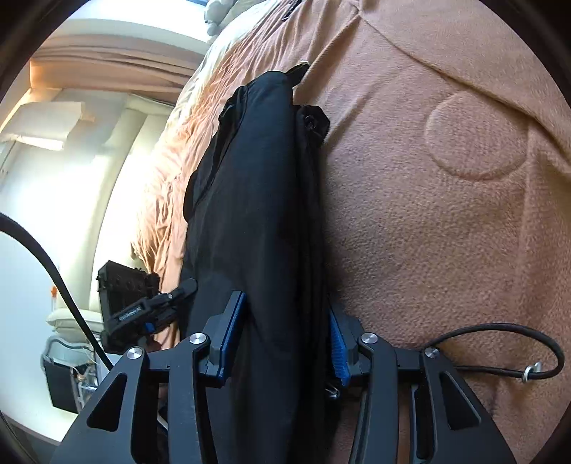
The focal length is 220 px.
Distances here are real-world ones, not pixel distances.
The Euclidean distance from the spot at (152, 212) to the spot at (239, 204) measures 821 mm.
Along the camera's viewing axis, the spot at (434, 311) is 80 mm out.
The camera sees the spot at (387, 268) at a depth of 105 mm.
Out of the spot at (152, 212) and the spot at (281, 82), the one further from the camera is the spot at (152, 212).
